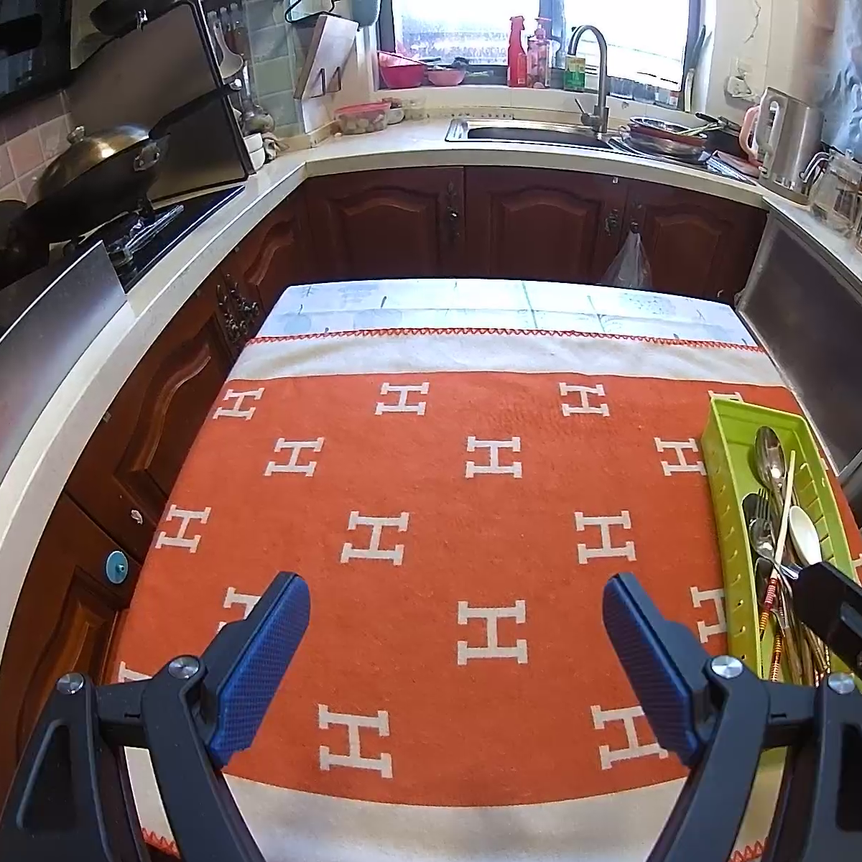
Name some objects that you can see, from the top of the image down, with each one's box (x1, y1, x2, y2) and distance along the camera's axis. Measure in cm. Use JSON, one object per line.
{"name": "green plastic basket", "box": [702, 397, 856, 678], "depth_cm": 38.1}
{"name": "metal spoon", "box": [753, 426, 787, 507], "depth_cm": 34.5}
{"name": "metal spoon", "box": [788, 505, 822, 566], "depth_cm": 29.1}
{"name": "metal spoon", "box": [748, 518, 800, 583], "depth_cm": 29.6}

